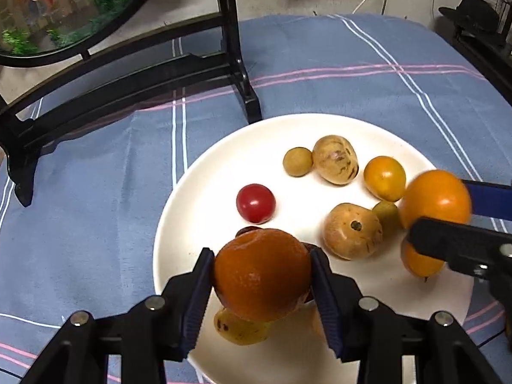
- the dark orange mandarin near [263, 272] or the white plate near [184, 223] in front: dark orange mandarin
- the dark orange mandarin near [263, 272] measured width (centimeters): 4.1
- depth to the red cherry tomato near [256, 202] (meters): 0.201
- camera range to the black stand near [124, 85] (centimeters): 27.9
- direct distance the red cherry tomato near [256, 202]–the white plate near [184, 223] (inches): 2.4
